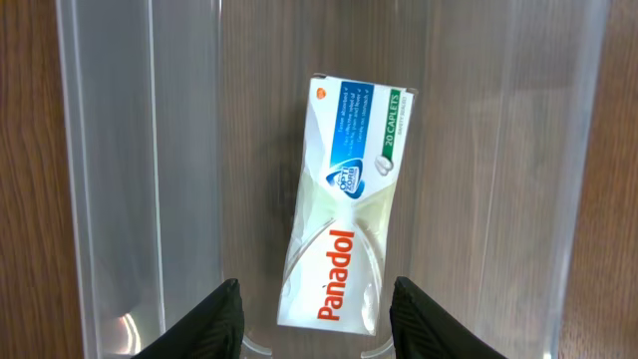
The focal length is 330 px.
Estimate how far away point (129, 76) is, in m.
0.177
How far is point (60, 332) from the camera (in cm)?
20.0
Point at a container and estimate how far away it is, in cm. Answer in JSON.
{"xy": [186, 71], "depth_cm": 17.7}
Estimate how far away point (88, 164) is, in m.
0.184
